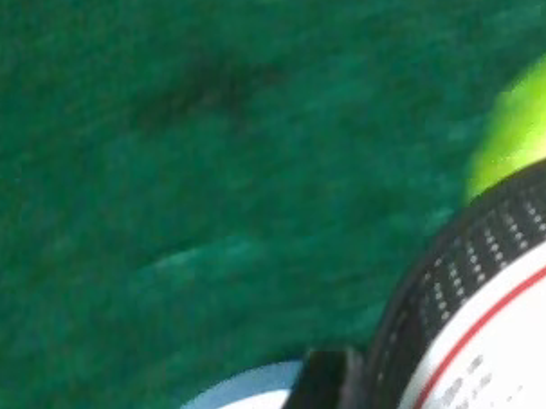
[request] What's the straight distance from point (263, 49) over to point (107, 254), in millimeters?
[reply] 78 mm
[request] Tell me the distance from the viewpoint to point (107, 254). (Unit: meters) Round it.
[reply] 0.34 m
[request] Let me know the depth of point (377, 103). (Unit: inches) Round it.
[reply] 13 in
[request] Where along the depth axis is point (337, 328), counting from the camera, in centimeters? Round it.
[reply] 34 cm
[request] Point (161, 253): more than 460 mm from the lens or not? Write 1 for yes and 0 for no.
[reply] 0
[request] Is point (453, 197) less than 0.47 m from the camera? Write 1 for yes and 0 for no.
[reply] 1
